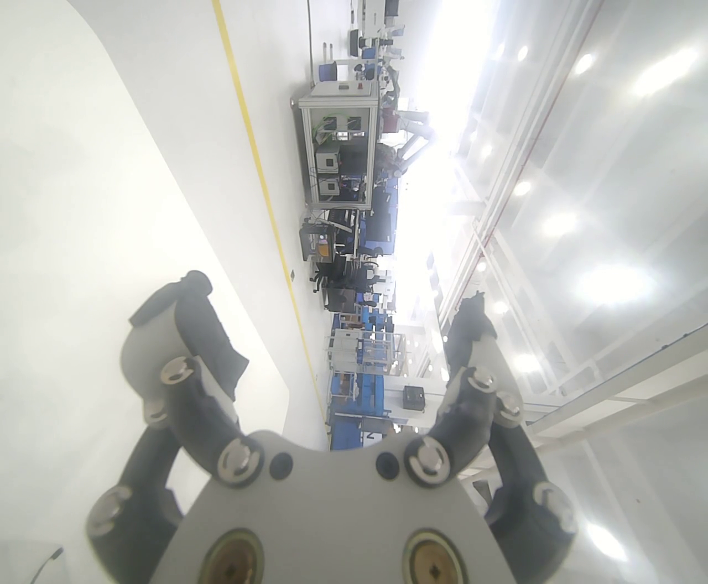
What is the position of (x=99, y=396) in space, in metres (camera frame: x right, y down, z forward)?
(-0.260, 0.115, 0.267)

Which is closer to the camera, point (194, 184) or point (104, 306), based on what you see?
point (104, 306)

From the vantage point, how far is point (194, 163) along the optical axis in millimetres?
1291

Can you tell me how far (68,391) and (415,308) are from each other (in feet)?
24.422

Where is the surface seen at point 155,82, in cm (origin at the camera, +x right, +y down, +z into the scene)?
(-77.9, -87.6, 104.1)

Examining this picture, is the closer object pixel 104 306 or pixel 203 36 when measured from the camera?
pixel 104 306

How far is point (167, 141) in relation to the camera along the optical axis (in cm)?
112.9

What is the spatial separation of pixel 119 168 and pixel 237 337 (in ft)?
1.178

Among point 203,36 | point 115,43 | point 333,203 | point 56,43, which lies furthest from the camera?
point 333,203

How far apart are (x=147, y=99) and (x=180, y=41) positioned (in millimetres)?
368

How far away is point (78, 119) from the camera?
9.77 inches

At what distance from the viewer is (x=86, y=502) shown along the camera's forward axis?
0.251 meters

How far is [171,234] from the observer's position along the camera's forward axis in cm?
36.7

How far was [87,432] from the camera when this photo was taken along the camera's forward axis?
253 millimetres

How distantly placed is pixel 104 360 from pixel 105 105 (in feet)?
0.931

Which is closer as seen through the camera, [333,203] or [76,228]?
[76,228]

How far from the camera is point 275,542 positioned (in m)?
0.053

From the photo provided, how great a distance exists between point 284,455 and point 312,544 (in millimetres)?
19

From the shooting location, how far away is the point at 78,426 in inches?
9.69

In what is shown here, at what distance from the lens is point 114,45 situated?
2.914 ft

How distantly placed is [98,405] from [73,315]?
0.328ft

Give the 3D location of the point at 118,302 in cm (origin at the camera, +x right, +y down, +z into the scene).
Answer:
(-25.9, 1.5, 28.9)

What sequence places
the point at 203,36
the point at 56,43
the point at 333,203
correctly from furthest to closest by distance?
the point at 333,203, the point at 203,36, the point at 56,43
